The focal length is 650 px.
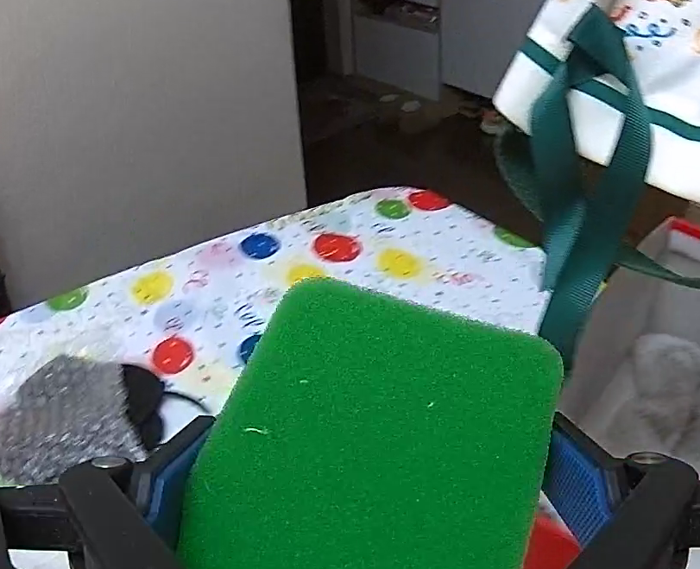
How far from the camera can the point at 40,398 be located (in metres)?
0.40

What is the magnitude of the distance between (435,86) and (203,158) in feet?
5.41

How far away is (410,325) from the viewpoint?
124mm

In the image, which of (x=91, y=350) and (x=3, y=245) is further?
(x=3, y=245)

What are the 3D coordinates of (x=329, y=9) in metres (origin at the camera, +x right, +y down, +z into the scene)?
(-0.110, -1.325, 2.936)

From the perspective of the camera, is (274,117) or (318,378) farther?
(274,117)

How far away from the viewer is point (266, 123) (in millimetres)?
1347

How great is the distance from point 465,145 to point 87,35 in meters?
1.74

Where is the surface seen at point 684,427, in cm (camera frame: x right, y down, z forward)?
(20.2, 8.8, 34.9)

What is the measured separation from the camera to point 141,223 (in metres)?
1.26

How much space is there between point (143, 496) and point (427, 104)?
2.66m

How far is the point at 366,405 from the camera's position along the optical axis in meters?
0.12

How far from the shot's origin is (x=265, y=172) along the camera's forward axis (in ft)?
4.59

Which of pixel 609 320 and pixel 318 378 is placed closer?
pixel 318 378

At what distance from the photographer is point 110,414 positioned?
14.10 inches

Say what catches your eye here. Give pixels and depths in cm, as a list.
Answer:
- green sponge (368, 448): 11.3 cm
- grey plush toy (671, 388): 36.4 cm
- spotted counter (230, 283): 54.8 cm
- grey scrubber (65, 419): 36.9 cm

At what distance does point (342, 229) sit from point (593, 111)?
1.435ft

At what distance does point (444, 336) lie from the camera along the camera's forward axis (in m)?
0.12
